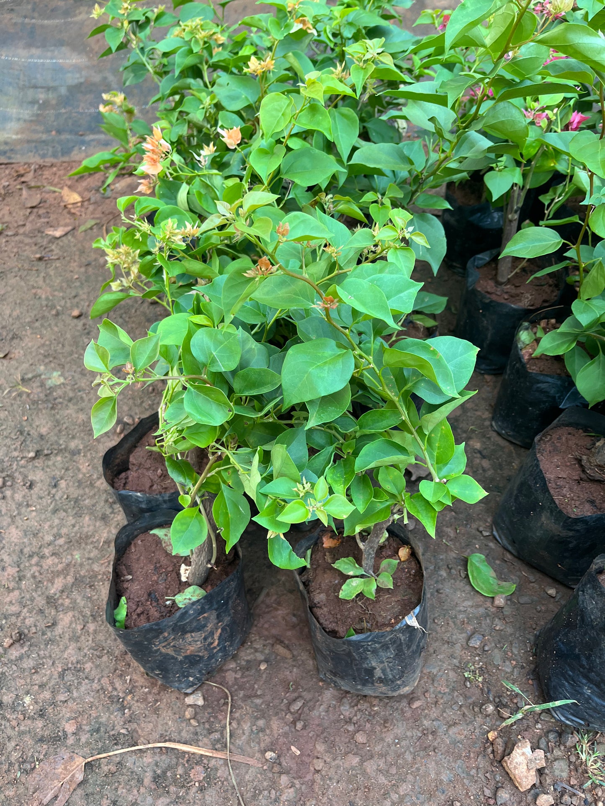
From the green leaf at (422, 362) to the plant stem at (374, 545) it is 0.294 meters.
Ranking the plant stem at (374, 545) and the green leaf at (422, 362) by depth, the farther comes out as the plant stem.
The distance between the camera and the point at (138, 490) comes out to 1.007 meters.
